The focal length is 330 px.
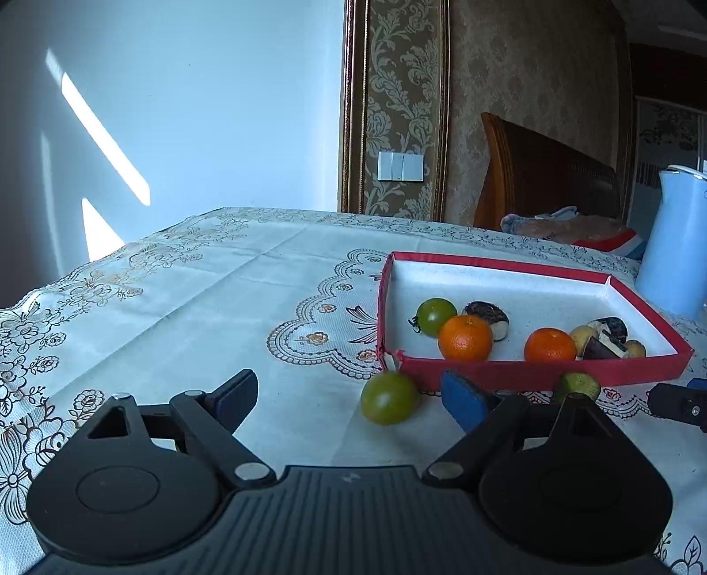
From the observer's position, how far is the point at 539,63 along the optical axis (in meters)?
1.176

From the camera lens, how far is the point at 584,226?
1.227m

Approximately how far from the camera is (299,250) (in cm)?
47.5

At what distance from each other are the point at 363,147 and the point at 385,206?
204mm

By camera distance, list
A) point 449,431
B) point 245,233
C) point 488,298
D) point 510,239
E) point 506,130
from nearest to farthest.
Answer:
point 449,431
point 488,298
point 245,233
point 510,239
point 506,130

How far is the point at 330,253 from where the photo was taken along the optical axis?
1.529ft

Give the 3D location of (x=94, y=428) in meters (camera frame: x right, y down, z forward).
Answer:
(-0.068, 0.036, 0.062)

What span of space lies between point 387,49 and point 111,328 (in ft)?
3.315

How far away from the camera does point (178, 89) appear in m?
0.668

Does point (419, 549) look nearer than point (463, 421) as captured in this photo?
Yes

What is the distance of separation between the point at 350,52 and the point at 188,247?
2.351 ft

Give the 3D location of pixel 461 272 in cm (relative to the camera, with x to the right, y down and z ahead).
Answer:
(13.0, -2.5, 36.9)

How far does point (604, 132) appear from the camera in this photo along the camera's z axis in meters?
1.717

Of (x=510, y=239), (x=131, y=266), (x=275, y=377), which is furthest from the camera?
(x=510, y=239)

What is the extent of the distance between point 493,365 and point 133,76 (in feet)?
3.270

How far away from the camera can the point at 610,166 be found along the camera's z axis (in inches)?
75.79

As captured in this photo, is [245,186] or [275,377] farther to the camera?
[245,186]

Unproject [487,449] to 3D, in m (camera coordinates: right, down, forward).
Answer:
(0.031, 0.035, 0.065)

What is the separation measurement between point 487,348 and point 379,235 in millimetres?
357

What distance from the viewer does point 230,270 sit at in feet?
1.303

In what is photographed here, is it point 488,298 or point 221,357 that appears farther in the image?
point 488,298

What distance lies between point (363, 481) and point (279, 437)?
13.6 cm

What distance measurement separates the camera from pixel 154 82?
0.629 meters
